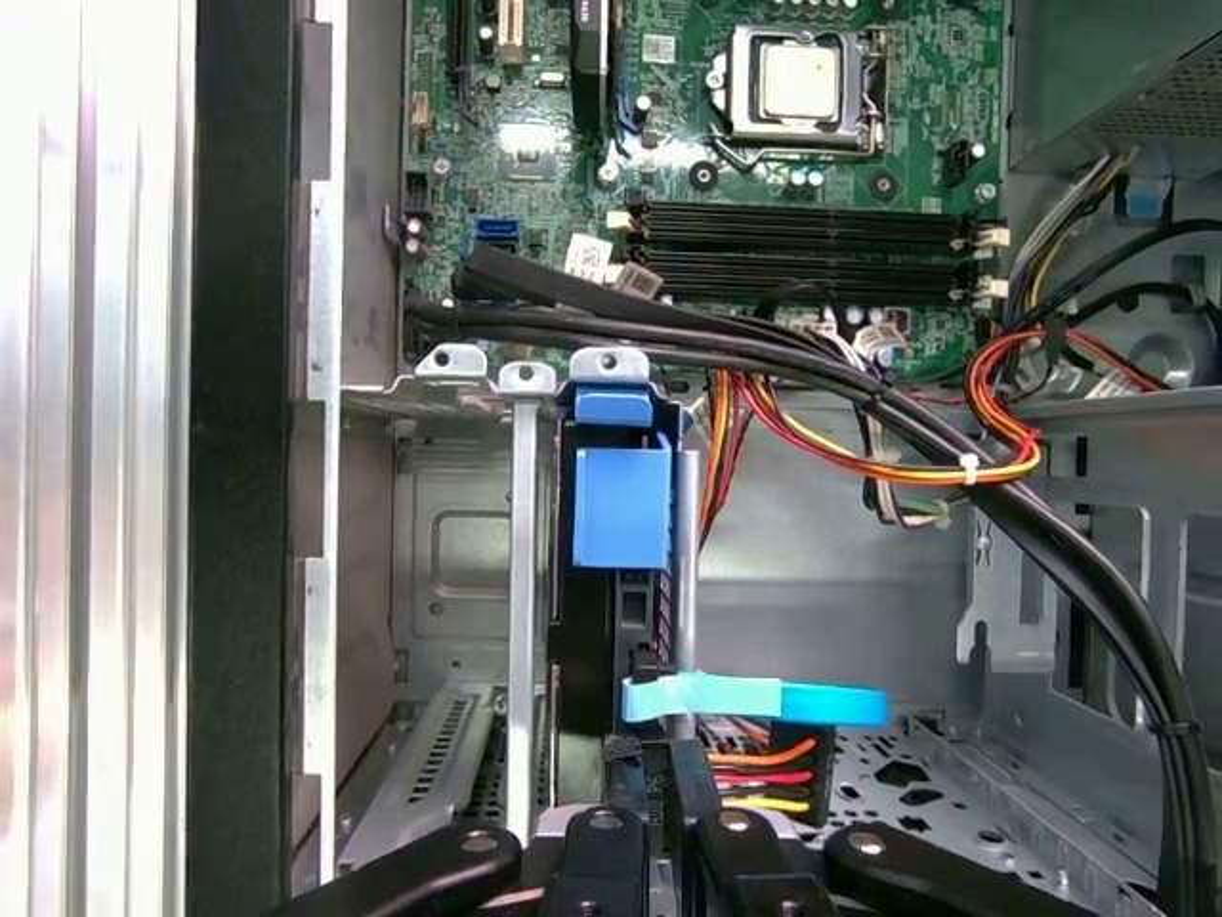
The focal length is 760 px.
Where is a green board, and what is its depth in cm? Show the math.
Location: (944, 62)
Edges: (405, 148), (999, 148)
Apparent span = 999 − 405 = 594 px
Physical span ≈ 24.5 cm
Depth = focal length × physical span / apparent span = 760 × 24.5 / 594 = 31.3 cm
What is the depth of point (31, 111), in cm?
30.6
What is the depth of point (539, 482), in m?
0.17
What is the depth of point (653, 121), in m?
0.30
